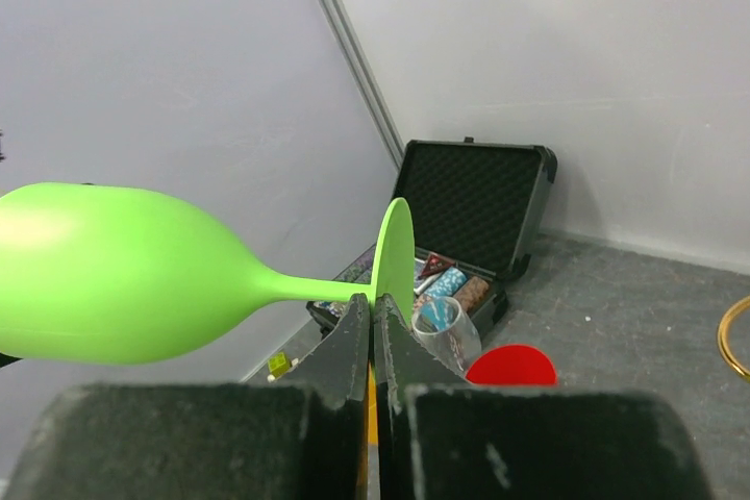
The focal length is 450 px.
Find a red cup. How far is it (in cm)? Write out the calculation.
Pixel: (514, 365)
Endpoints: (472, 365), (552, 365)
Span in the image = 552 - 472 = 80 px
Real span ~ 7.5 cm
Depth = focal length * real span / span in the image = 450 * 7.5 / 80 = 42.2 cm
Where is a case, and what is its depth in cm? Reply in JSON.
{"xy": [473, 186], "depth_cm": 78.1}
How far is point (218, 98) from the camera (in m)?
0.79
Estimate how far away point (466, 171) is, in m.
0.80
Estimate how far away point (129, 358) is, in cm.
17.7
